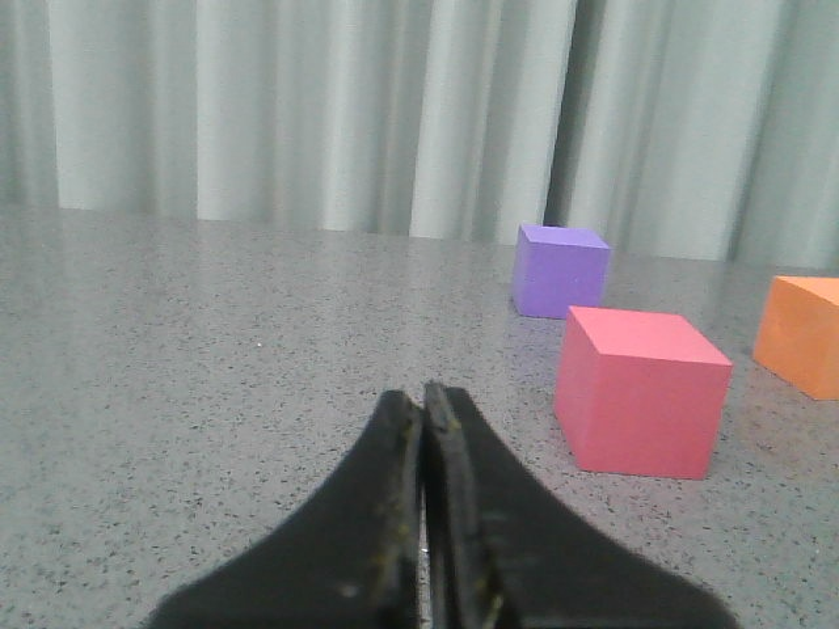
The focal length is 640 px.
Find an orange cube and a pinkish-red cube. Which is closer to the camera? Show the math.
Orange cube: pixel (796, 346), depth ≈ 41.8 cm
Pinkish-red cube: pixel (643, 380), depth ≈ 28.8 cm
Depths: 28.8 < 41.8
Answer: pinkish-red cube
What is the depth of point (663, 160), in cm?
71.9
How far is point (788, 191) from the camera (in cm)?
73.3
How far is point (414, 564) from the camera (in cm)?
7.3
